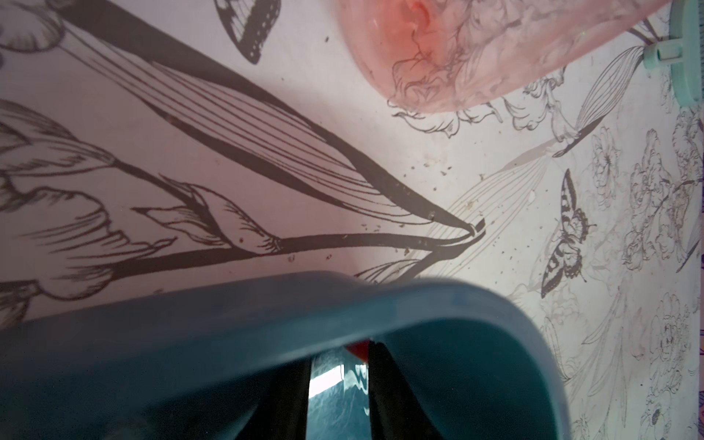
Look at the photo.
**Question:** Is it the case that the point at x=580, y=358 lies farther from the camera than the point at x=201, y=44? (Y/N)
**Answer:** Y.

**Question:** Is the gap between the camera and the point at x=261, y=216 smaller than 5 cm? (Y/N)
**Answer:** N.

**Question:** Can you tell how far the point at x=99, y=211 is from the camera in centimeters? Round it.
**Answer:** 7 cm.

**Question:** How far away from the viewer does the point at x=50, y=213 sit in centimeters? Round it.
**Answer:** 6 cm.

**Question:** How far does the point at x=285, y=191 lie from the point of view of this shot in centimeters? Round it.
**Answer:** 9 cm.

